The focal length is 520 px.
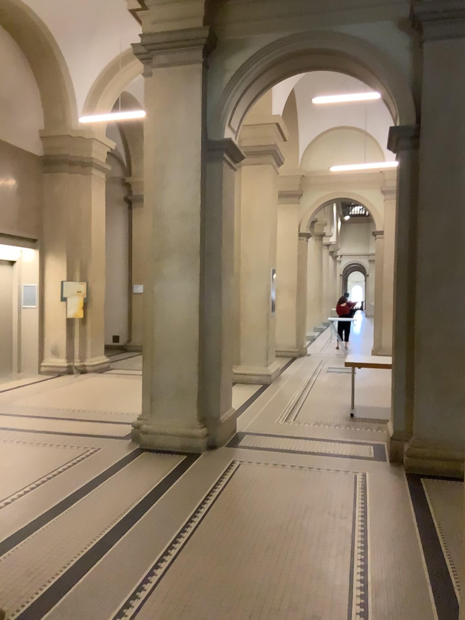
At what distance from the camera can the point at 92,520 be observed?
3.62 metres

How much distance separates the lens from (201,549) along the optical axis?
323cm

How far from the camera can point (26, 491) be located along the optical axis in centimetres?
407

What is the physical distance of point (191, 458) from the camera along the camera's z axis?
194 inches

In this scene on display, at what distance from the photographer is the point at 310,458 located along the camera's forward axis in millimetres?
4918

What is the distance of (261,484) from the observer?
4328 mm

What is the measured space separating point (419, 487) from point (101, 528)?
255cm

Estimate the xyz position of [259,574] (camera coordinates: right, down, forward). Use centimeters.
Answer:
(16, 155, 296)

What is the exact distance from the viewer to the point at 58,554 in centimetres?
315

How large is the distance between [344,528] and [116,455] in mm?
2339

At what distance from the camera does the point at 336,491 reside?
418 centimetres

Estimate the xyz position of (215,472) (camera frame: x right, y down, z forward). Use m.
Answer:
(-0.14, 1.49, 4.57)

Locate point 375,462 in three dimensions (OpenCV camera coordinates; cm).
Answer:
(134, 149, 483)

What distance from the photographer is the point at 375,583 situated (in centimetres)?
289
